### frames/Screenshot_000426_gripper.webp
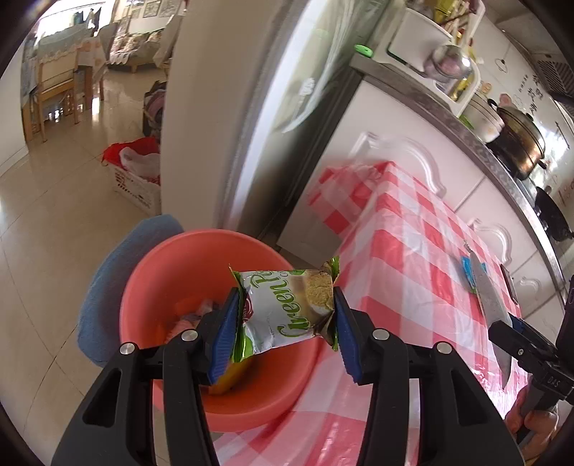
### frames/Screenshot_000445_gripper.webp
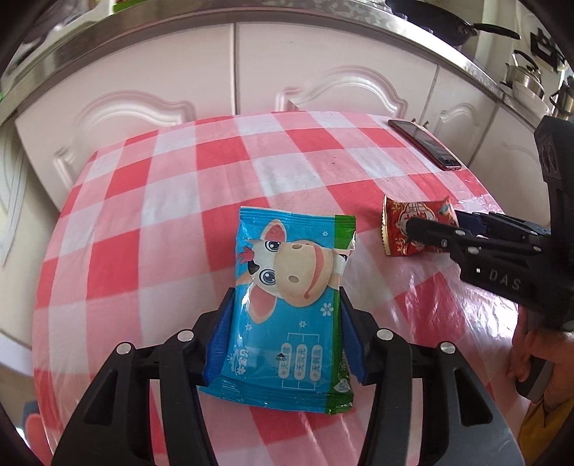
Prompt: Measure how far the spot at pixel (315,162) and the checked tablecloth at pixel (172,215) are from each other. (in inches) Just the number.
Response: 5.9

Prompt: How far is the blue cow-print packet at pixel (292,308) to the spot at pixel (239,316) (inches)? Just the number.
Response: 1.1

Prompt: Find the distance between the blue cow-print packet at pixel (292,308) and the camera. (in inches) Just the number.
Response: 4.2

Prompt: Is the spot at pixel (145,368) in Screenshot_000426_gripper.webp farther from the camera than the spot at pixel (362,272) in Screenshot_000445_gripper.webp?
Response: no

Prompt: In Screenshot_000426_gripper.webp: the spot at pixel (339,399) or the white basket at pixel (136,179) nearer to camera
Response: spot at pixel (339,399)

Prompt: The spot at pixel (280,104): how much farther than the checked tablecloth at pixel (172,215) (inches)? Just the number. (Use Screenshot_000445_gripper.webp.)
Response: 5.5

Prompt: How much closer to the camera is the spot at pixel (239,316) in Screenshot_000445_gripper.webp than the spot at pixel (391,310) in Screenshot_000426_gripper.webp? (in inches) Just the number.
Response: 3.7

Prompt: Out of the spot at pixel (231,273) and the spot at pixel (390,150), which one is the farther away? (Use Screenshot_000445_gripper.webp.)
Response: spot at pixel (390,150)

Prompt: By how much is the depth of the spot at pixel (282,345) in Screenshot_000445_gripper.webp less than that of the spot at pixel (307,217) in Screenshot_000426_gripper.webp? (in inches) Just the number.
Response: 23.3

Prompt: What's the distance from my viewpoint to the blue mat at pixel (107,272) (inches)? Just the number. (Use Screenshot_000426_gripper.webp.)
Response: 7.6

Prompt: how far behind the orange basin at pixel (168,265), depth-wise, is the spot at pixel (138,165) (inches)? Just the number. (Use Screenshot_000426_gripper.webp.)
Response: 19.6

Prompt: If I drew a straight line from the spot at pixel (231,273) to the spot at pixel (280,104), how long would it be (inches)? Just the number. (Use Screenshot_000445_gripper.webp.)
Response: 11.3

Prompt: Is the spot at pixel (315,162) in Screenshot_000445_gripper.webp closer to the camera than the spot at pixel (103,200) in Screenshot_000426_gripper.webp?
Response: yes

